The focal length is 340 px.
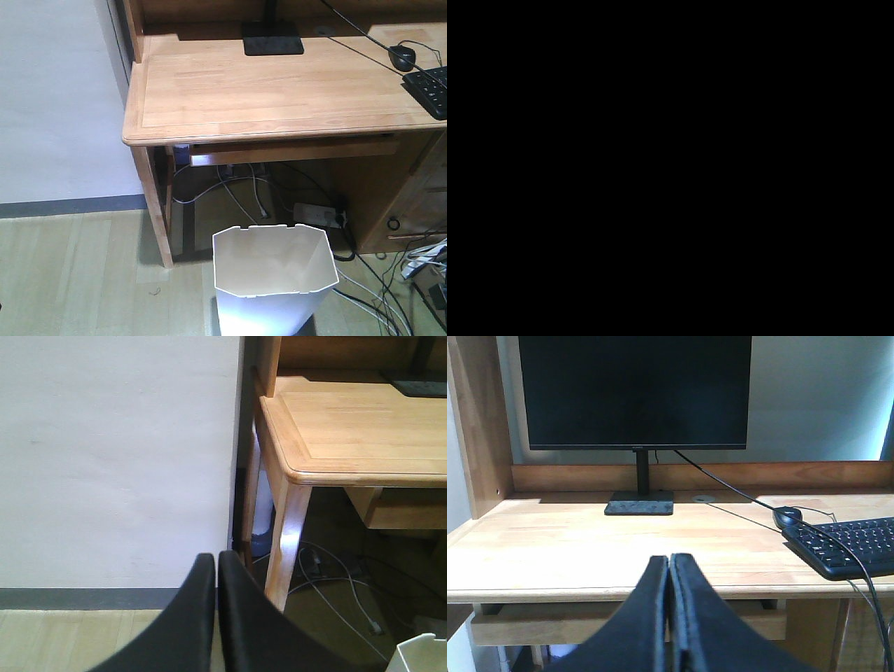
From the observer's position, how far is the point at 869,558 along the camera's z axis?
1.942ft

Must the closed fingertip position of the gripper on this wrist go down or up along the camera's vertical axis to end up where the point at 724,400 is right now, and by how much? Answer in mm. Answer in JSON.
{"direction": "up", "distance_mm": 254}

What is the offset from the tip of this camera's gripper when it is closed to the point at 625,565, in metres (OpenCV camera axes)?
(-0.082, 0.100, 0.500)

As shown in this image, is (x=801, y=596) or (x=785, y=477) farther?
(x=785, y=477)

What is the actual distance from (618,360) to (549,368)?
0.528ft

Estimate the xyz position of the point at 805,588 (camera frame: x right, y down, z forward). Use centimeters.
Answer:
(21.7, 15.6, 56.4)

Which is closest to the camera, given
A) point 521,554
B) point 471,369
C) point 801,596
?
point 801,596

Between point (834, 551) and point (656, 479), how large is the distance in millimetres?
561

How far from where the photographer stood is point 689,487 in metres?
1.051

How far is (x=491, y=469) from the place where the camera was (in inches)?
35.63

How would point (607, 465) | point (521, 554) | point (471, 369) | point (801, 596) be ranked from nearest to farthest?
point (801, 596)
point (521, 554)
point (471, 369)
point (607, 465)

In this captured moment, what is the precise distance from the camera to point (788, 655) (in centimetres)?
6.2

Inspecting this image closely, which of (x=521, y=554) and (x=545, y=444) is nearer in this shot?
(x=521, y=554)

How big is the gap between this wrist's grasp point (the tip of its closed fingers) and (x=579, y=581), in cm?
48.5

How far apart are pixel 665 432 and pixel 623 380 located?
0.519 feet

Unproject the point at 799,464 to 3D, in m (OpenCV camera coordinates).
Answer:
(0.383, -0.084, 1.041)

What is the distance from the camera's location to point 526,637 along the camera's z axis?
57.5 centimetres

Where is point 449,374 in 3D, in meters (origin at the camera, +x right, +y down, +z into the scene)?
(-0.460, -0.245, 0.722)

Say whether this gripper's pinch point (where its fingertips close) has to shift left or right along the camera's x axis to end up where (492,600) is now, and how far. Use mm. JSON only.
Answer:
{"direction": "left", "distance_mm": 279}

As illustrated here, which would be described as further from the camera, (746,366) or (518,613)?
(746,366)

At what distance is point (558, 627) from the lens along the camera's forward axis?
57.2 centimetres

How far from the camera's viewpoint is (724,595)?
55.8cm

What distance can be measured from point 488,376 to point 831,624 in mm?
964

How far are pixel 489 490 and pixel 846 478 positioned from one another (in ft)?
3.318

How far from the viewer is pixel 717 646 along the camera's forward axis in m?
0.065

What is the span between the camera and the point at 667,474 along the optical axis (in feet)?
3.416

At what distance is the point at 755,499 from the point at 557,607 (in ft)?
1.864
